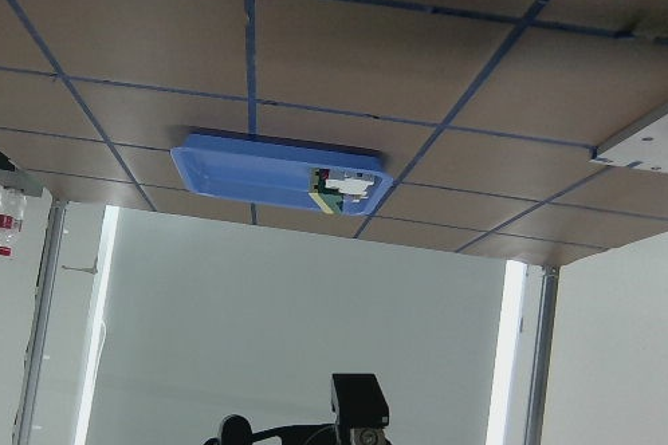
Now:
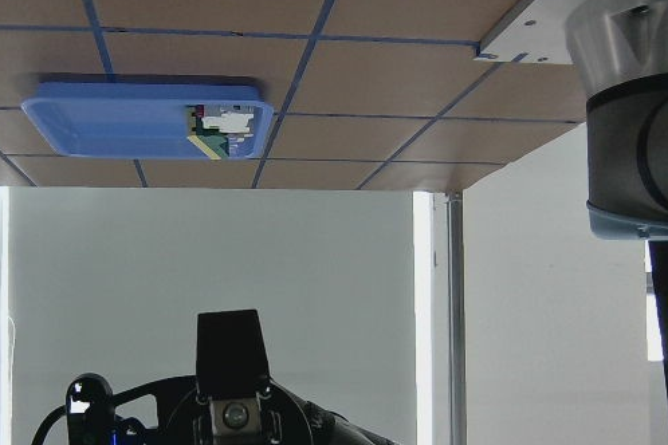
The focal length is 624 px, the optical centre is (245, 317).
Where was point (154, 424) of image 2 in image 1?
out of view
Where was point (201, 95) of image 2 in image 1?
[329, 161]
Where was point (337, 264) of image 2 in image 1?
[421, 316]
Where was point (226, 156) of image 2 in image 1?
[339, 211]
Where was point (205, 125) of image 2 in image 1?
[327, 185]
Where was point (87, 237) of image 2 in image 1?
[185, 258]
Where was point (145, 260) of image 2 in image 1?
[235, 286]
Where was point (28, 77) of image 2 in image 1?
[182, 128]
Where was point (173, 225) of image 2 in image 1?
[267, 257]
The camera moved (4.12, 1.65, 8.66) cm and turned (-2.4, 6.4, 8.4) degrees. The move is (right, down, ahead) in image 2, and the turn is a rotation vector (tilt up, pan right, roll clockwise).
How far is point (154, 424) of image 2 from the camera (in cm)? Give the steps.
Same point in image 1: out of view, so can't triangulate
Depth ≈ 35.9 cm
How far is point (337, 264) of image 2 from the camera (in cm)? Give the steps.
Same point in image 1: (421, 316)
Lens distortion: small
Without the rotation = (421, 316) rotated by (2.4, -6.4, -8.4) degrees = (344, 270)
Parallax in x = 344 − 337 = 7 px, too small to triangulate
Depth ≈ 240.1 cm
